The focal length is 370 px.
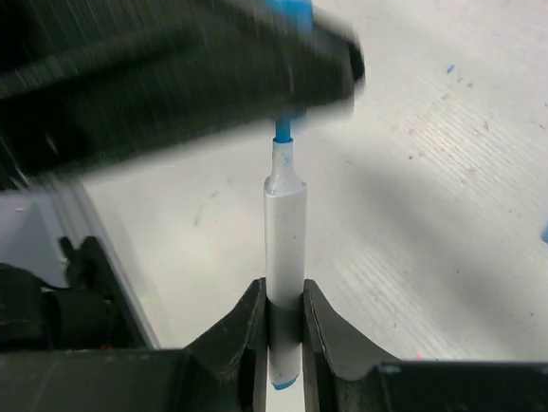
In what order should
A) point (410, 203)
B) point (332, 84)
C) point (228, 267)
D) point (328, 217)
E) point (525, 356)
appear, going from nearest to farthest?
point (332, 84) → point (525, 356) → point (410, 203) → point (328, 217) → point (228, 267)

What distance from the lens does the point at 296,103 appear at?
8.0 centimetres

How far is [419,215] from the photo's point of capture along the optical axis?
0.799ft

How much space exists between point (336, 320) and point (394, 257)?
16.3cm

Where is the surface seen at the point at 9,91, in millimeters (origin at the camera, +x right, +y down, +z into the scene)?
(-58, -25, 84)

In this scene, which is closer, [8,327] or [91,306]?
[8,327]

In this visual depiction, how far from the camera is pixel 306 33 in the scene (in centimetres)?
7.5

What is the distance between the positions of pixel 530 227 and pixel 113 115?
0.730 ft

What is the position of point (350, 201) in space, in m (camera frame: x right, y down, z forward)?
(0.056, -0.003, 0.274)

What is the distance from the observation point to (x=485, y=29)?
0.238 metres

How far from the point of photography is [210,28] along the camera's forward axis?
0.077 meters

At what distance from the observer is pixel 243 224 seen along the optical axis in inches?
12.93

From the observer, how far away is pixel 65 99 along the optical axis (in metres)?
0.088

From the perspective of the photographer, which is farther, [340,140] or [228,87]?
[340,140]

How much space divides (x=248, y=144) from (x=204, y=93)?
0.258m

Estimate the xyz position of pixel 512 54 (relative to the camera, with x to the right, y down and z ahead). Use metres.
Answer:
(0.148, -0.094, 0.227)

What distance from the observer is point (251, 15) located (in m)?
0.075

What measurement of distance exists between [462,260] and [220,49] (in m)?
0.205

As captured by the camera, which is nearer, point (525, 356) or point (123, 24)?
point (123, 24)

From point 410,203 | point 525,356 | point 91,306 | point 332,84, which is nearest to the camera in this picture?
point 332,84

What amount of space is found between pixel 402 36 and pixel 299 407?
0.930 ft

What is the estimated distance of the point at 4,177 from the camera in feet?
0.287

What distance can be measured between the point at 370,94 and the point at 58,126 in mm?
233
